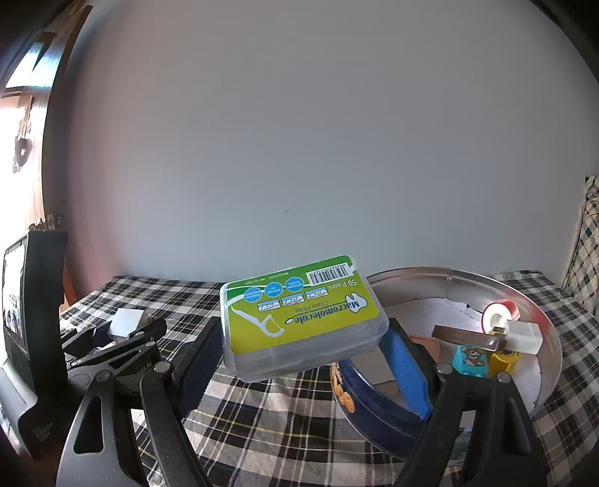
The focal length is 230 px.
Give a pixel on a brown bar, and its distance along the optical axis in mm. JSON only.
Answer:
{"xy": [464, 337], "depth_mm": 186}

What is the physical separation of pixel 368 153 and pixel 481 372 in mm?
350

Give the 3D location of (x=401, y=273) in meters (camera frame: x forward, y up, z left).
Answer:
(0.308, -0.022, -0.143)

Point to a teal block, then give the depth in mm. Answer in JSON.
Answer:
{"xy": [470, 362], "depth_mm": 159}

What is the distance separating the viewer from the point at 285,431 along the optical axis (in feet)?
0.52

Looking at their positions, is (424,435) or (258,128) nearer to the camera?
(424,435)

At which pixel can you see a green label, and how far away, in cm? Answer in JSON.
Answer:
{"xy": [300, 315], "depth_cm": 10.3}

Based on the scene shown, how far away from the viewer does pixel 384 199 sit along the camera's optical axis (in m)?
0.37

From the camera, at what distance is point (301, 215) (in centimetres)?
40.1

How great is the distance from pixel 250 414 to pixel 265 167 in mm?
369

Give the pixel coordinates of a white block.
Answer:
[524,337]

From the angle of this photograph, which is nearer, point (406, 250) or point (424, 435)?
point (424, 435)

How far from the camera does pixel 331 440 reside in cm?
14.6

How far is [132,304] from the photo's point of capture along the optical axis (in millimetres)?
371

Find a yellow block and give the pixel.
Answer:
[504,362]

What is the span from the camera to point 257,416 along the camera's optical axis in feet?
0.57

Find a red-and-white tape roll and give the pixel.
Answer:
(500, 317)

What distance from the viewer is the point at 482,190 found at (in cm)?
32.9

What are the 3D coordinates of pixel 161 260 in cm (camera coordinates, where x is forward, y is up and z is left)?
(47.8, -0.5, 33.5)

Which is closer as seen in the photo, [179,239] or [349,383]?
[349,383]

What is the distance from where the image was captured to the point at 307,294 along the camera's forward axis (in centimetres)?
11.0

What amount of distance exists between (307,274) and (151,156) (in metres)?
0.50

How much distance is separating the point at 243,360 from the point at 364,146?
1.203 feet
